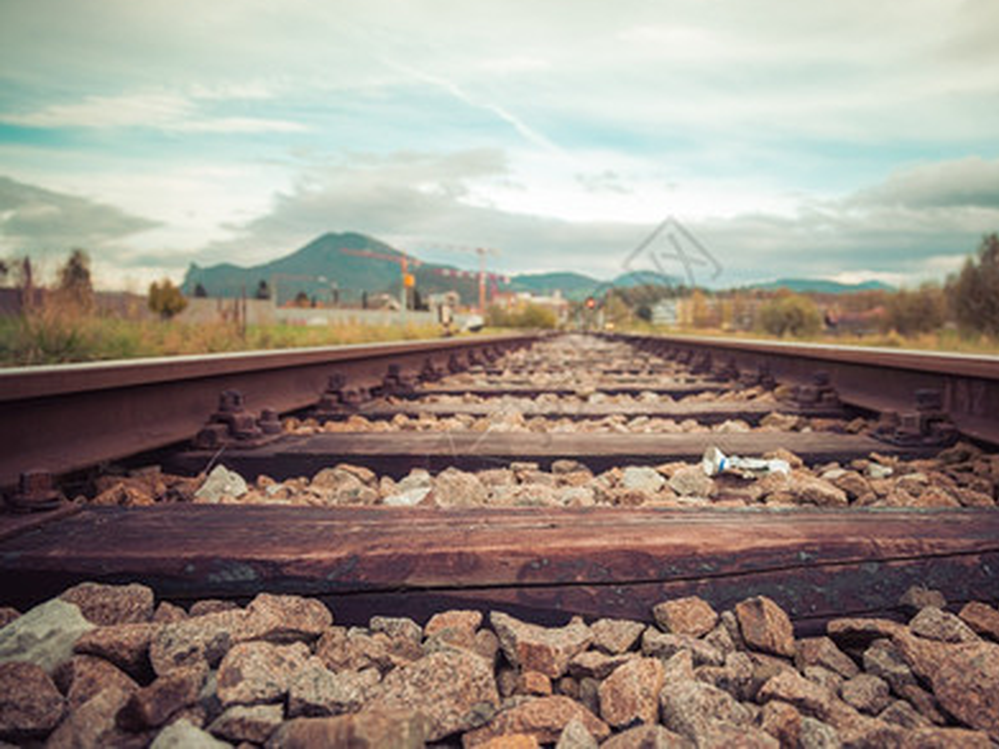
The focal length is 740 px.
need distance the weathered wooden tie @ (527, 448) to the surface at (571, 548)
I need it in metres. -> About 0.29 meters.
Tell me the distance from the viewpoint to the weathered wooden tie @ (527, 448). I need it in metres. -> Its depth is about 1.46 meters.
Is the surface at (880, 612) at less than 1.6 meters from the camera? (yes/no) -> Yes
How far back from the lens is the surface at (711, 566)? I need it in metres. -> Approximately 1.23 meters.
Tell me the distance from the camera to the surface at (571, 548). I need it in metres. -> The surface at (571, 548) sits about 1.23 meters away.
For this image, determine the depth of the surface at (366, 612). I need it in metres. -> About 1.23 meters.
